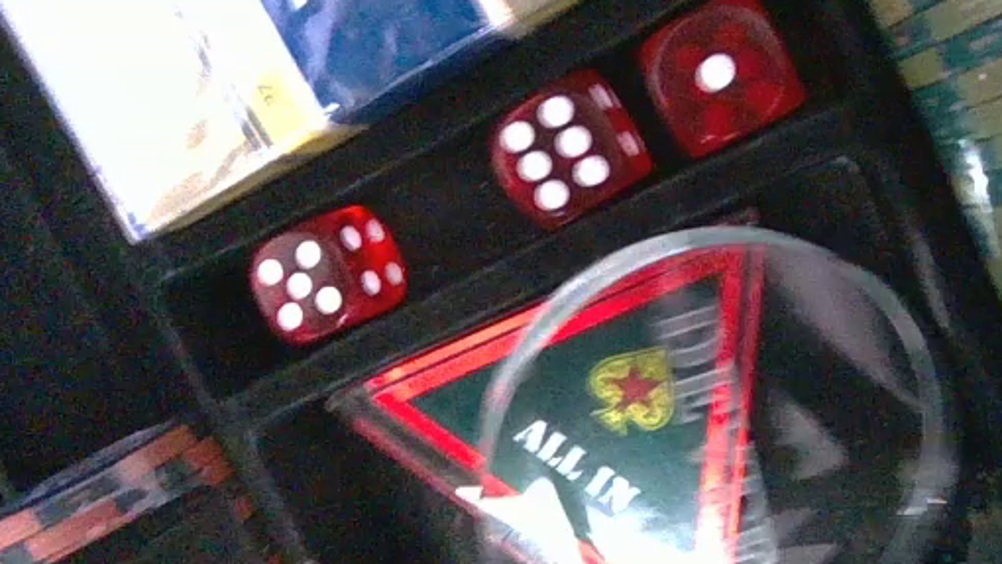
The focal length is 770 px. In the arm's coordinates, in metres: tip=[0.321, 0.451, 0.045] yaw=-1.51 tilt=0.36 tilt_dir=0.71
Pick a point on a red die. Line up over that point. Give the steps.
Red die: pixel (329, 274)
Spot straight below the gripper: (630, 474)
Error right in the image ≈ -0.041 m
Error up in the image ≈ 0.029 m
Image right, in the arm's axes = (cos(yaw), sin(yaw)) = (cos(-1.51), sin(-1.51)) = (0.061, -0.998)
Image up, in the arm's axes = (-sin(yaw), cos(yaw)) = (0.998, 0.061)
Move = error right × image right + error up × image up = -0.041 × (0.061, -0.998) + 0.029 × (0.998, 0.061) = (0.026, 0.043) m
Goal = tip + move = (0.321, 0.451) + (0.026, 0.043) = (0.347, 0.494) m
Length of the move = √(0.026² + 0.043²) = 0.050 m
Lined up already (within 0.02 m)? 0.050 ≥ 0.02, so no
